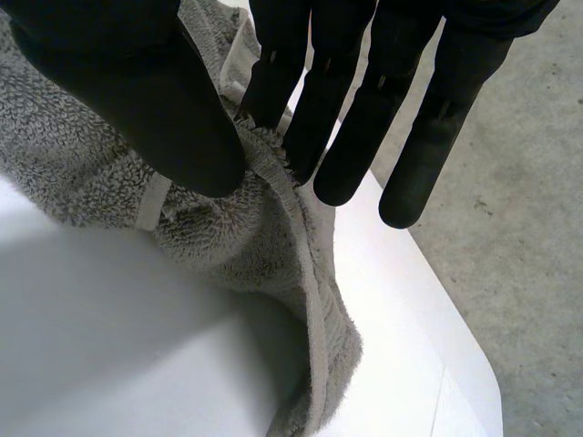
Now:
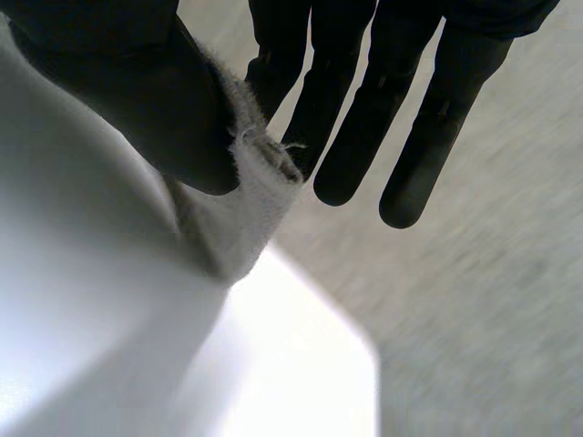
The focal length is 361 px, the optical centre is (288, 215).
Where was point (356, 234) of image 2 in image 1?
[540, 235]
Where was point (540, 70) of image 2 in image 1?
out of view
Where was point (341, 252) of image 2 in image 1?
[511, 250]
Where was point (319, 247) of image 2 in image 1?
[485, 237]
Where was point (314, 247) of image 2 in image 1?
[479, 235]
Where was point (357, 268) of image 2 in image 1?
[526, 273]
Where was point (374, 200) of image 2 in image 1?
[582, 201]
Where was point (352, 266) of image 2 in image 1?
[520, 269]
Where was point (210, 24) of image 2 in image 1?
out of view
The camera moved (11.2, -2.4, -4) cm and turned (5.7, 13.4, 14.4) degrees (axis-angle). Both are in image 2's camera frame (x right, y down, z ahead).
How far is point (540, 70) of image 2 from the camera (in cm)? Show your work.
In image 1: out of view, so can't triangulate
Estimated depth: about 47.2 cm
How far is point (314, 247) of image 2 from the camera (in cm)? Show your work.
In image 1: (479, 235)
Lens distortion: small
Without the rotation = (479, 235) rotated by (-5.7, -13.4, -14.4) degrees = (386, 233)
Shift in x = 386 - 314 = 72 px
Pixels from centre = 386 - 288 = 98 px
Depth = (focal length * move right - pixels from centre * move ahead) / shift = (361 * 11.2 - 98 * (-4)) / 72 = (4043.2 - (-392)) / 72 = 4435.2 / 72 = 61.6 cm
